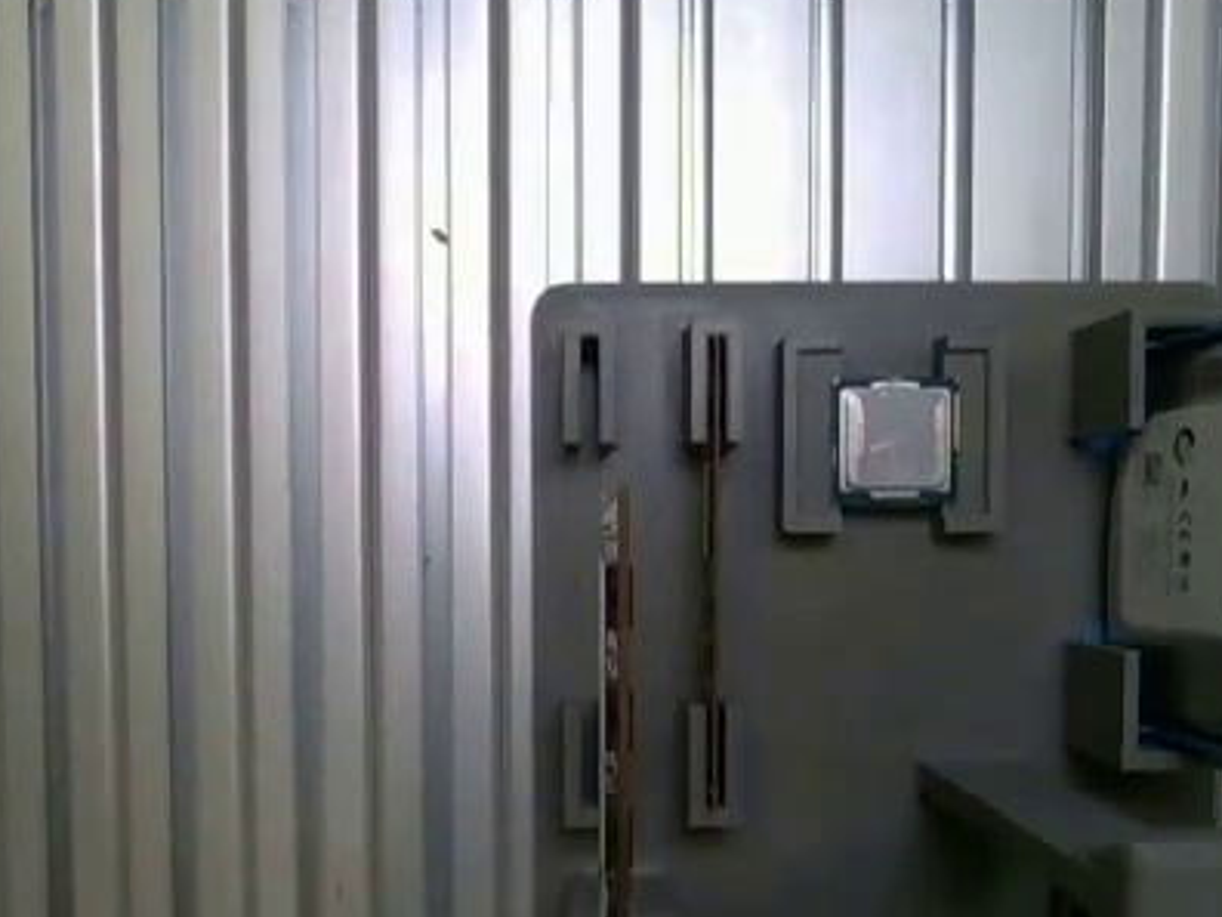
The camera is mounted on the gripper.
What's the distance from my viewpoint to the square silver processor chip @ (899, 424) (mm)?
352 mm.
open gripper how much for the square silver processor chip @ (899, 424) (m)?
0.033 m.
